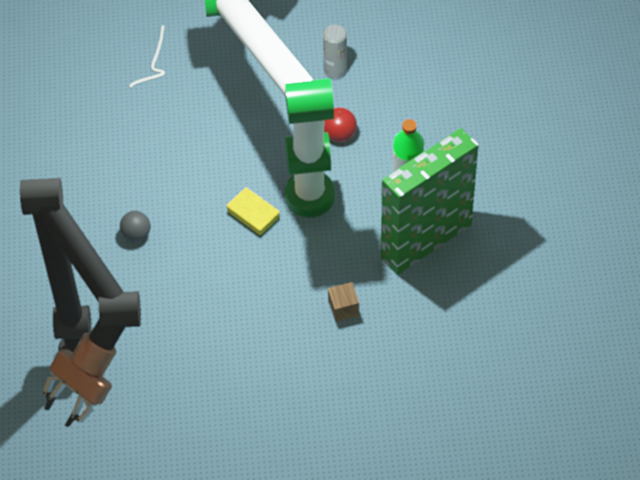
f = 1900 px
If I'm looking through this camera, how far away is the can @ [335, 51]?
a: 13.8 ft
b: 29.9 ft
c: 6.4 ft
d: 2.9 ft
a
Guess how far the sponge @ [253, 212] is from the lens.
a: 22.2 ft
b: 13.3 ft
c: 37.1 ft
b
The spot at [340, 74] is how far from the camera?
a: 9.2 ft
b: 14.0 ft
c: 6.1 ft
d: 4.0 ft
b
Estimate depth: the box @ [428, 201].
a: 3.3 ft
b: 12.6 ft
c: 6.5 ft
b
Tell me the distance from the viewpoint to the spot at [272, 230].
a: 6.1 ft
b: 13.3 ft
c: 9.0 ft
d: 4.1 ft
b
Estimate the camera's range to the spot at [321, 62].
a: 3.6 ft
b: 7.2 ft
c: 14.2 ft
c
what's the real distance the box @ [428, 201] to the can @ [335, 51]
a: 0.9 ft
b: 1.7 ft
b
